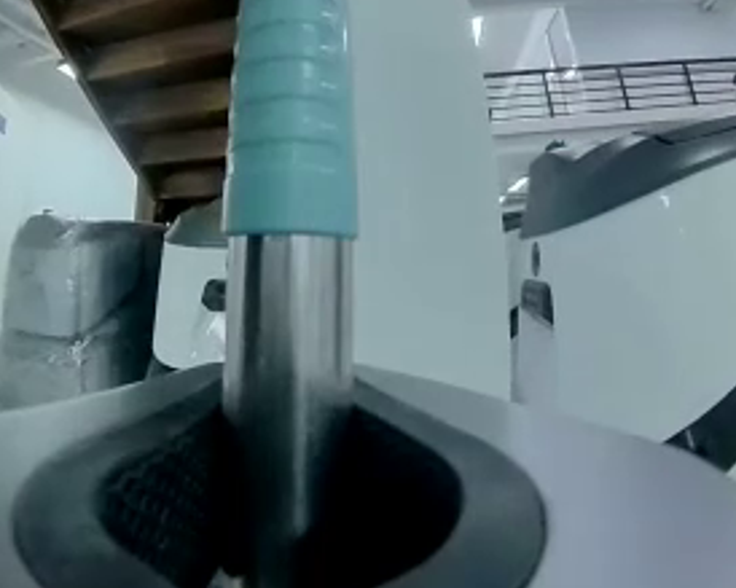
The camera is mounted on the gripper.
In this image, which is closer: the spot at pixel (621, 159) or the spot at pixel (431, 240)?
spot at pixel (431, 240)
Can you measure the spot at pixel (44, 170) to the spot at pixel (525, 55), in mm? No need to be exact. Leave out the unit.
6755
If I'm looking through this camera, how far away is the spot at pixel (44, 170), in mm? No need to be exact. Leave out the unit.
2472
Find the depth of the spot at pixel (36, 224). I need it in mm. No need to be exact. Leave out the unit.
1142
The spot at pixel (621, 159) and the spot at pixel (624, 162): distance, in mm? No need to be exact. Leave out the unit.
6
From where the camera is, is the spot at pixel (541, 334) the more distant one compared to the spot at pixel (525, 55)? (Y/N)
N
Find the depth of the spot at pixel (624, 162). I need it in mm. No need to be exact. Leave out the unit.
450
